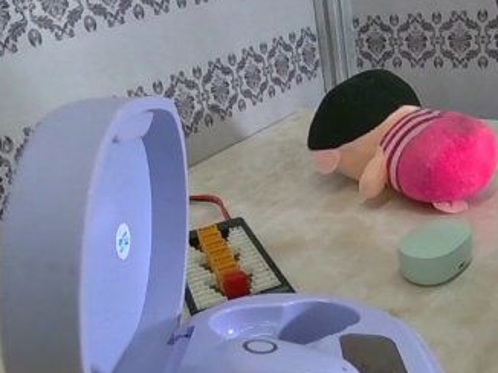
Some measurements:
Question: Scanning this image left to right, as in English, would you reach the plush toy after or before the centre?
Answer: After.

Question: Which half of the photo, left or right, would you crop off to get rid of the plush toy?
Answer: Right.

